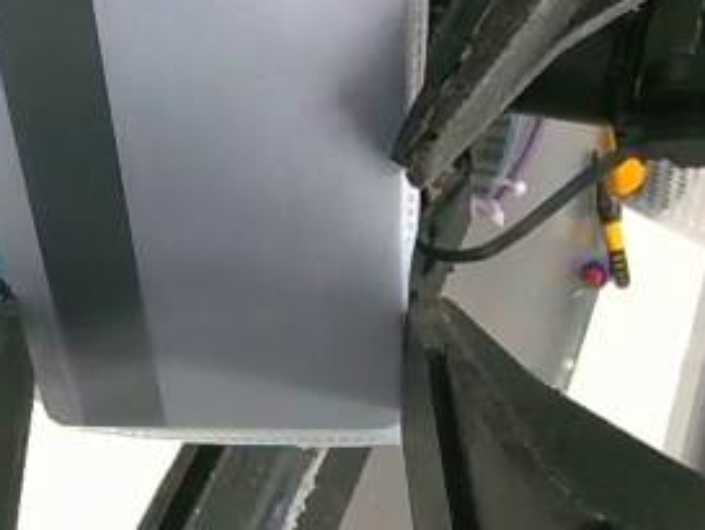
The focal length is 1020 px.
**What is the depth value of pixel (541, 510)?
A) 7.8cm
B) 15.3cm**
A)

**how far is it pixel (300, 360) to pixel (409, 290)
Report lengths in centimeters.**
1.9cm.

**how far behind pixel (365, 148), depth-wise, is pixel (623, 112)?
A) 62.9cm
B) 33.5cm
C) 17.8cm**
B)

